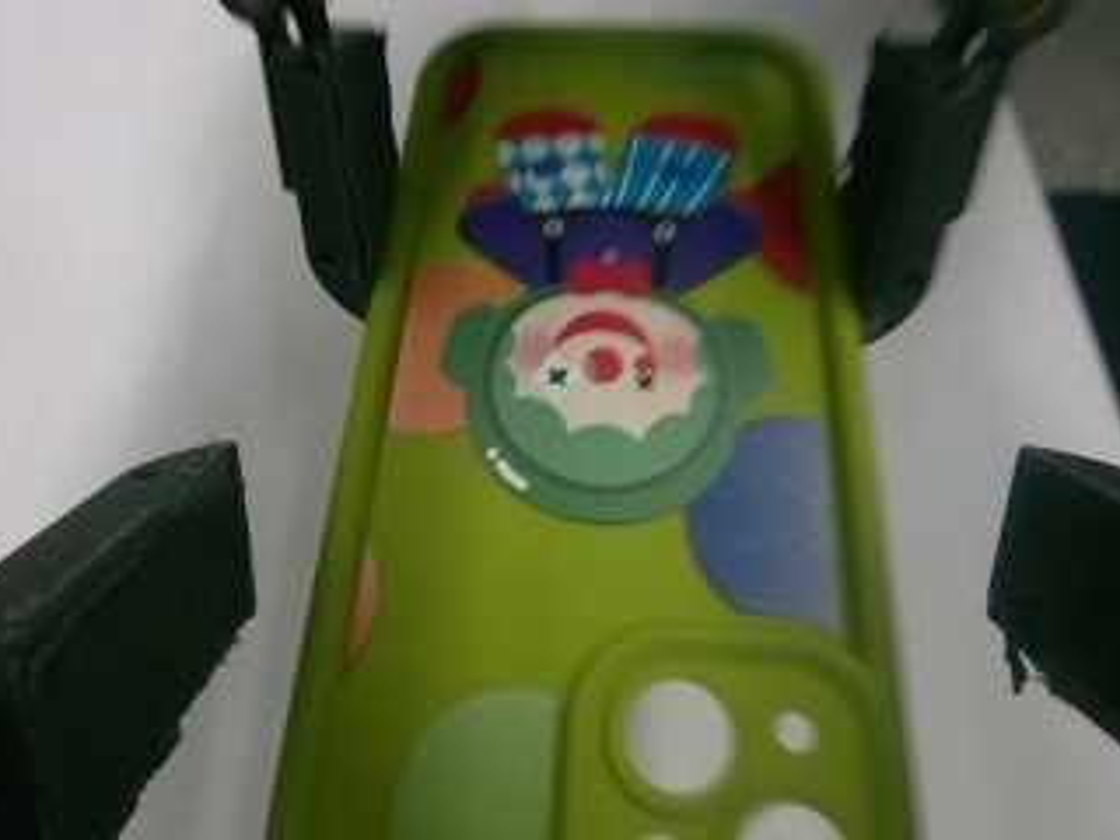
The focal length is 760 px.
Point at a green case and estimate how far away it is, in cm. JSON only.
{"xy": [596, 656], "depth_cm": 8.9}
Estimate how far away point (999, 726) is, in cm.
17.5
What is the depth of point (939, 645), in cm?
18.3
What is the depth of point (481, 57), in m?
0.13
